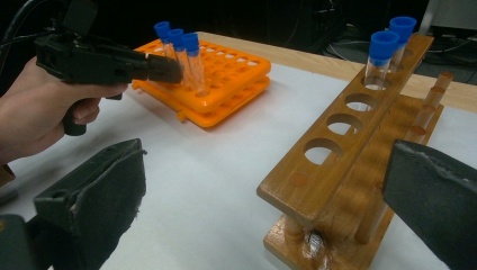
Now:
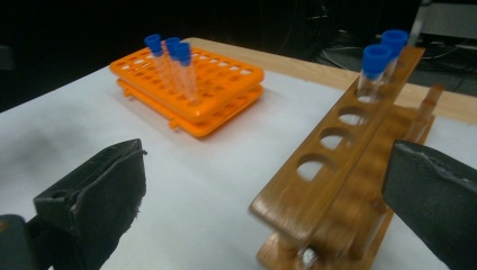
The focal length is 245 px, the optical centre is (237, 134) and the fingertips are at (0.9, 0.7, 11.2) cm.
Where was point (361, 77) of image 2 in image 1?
[368, 65]
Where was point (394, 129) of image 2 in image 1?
[401, 119]
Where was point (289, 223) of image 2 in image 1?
[296, 203]
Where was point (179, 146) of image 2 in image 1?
[186, 137]
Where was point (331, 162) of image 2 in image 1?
[337, 147]
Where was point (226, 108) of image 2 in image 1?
[233, 99]
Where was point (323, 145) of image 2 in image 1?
[330, 131]
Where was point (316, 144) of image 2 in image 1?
[323, 129]
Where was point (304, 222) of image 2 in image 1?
[310, 202]
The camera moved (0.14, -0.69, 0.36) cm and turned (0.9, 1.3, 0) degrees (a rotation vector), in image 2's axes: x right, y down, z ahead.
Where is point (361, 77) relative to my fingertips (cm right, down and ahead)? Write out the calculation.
Match in image 1: (368, 65)
Lens distortion: small
Without the rotation = (368, 65) rotated by (-0.9, -1.3, 0) degrees = (360, 70)
Parallax in y = 70 - 77 = -7 px, too small to triangulate
Depth ≈ 17.8 cm
Right of the camera = (x - centre x) × depth / focal length = (361 - 237) × 17.8 / 245 = 9.0 cm
Down from the camera = (y - centre y) × depth / focal length = (77 - 134) × 17.8 / 245 = -4.1 cm
From the fingertips = (right, down, depth) - fingertips = (9.0, -4.1, 17.8) - (0.9, 0.7, 11.2) = (8.1, -4.8, 6.6) cm
Is that point where the fingertips would close? no
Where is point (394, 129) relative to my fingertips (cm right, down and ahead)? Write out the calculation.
Match in image 1: (401, 119)
Lens distortion: small
Without the rotation = (401, 119) rotated by (-0.9, -1.3, 0) degrees = (393, 123)
Parallax in y = 123 - 129 = -6 px, too small to triangulate
Depth ≈ 25.7 cm
Right of the camera = (x - centre x) × depth / focal length = (394 - 237) × 25.7 / 245 = 16.5 cm
Down from the camera = (y - centre y) × depth / focal length = (129 - 134) × 25.7 / 245 = -0.5 cm
From the fingertips = (right, down, depth) - fingertips = (16.5, -0.5, 25.7) - (0.9, 0.7, 11.2) = (15.6, -1.2, 14.5) cm
Is that point where the fingertips would close? no
